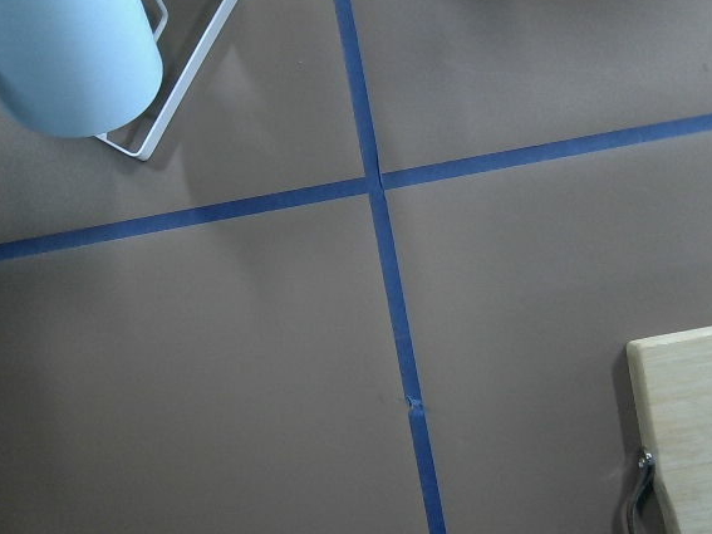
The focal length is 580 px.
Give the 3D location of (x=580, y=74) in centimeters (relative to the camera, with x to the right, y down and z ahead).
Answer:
(13.1, -11.2, 34.2)

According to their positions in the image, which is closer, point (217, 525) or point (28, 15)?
point (28, 15)

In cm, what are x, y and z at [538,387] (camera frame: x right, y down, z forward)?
(10.6, 7.0, 34.0)

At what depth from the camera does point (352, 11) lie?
1.129ft

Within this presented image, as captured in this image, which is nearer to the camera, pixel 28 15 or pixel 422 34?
pixel 28 15

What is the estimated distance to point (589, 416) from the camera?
1.114ft

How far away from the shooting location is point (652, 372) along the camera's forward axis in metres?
0.326

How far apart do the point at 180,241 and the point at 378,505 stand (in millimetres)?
194

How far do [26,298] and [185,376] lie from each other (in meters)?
0.104

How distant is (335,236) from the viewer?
1.126ft

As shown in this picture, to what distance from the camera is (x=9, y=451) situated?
1.123ft

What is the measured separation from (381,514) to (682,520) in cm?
17.0

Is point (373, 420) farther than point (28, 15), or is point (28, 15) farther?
point (373, 420)

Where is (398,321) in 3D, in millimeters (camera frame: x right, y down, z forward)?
(25, 32, 342)

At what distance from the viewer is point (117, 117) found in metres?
0.249

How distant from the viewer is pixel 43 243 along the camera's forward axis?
0.344 m

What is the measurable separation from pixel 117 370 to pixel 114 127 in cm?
15.6

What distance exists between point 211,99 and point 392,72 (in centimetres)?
10.7

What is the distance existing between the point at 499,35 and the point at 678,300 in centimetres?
18.7

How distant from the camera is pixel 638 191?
0.341 metres

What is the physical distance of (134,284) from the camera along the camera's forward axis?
344mm
